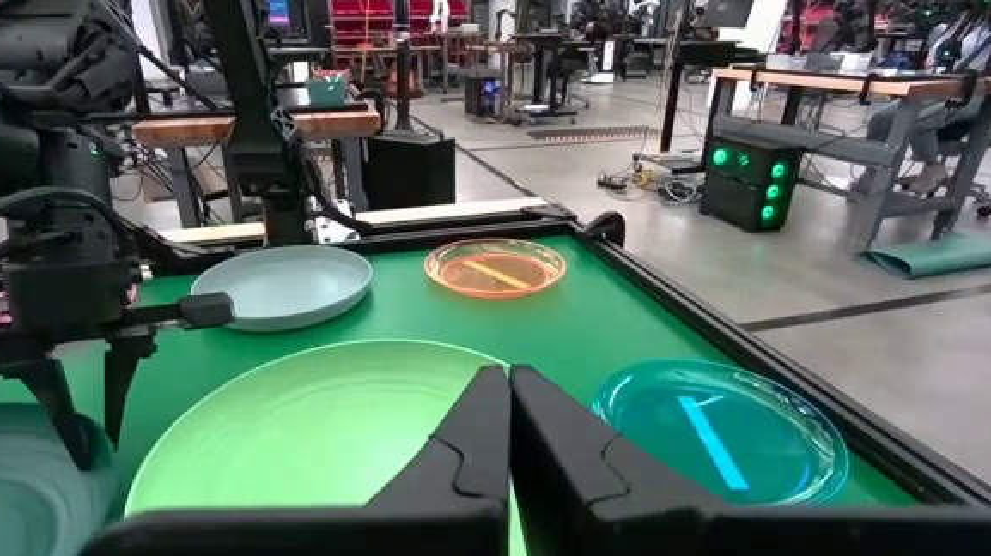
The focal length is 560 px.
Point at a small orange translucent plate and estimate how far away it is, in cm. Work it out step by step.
Location: (485, 266)
Opposite edges: (425, 268), (565, 268)
Size in the image = 565 - 425 = 140 px
Actual size ≈ 16.4 cm
Depth = focal length × actual size / size in the image = 560 × 16.4 / 140 = 65.6 cm
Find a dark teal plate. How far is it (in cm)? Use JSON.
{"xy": [4, 508], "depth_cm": 32.8}
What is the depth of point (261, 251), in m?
0.660
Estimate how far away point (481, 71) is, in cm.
555.4
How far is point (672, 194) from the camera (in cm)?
436.7
